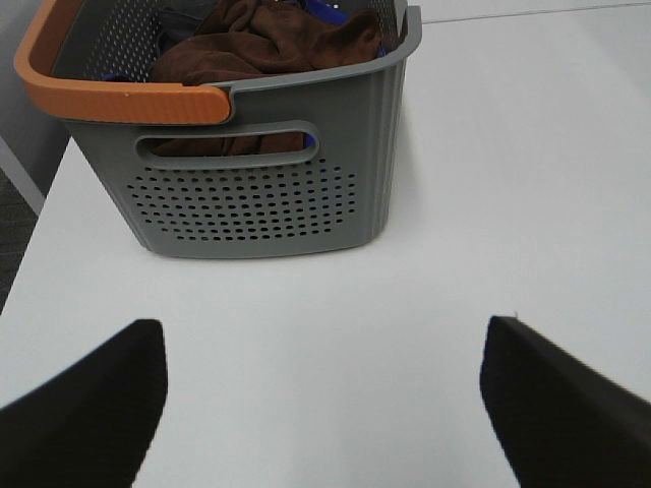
- Distance from the brown towel located at (268, 42) to the grey perforated basket located at (254, 198) (millimeters)? Leave out the unit.
= 193
- What's the straight distance from point (640, 382) over to point (568, 174) (millimeters)? Leave out the unit.
= 209
- Depth comparison between the brown towel located at (268, 42) and point (262, 381): which is farther?
= brown towel located at (268, 42)
- how far away is point (640, 382) from the camera in this shot
Report lengths in millimeters. Leave out the unit.
= 359
- dist point (113, 185) to point (25, 369) (millimeters)? Leave out the unit.
= 160
- What is the distance between the camera and the grey perforated basket located at (254, 198) (millimeters)? Leave out the unit.
= 378
- distance from camera to point (113, 185) (millimeters)? Leave out the unit.
= 374
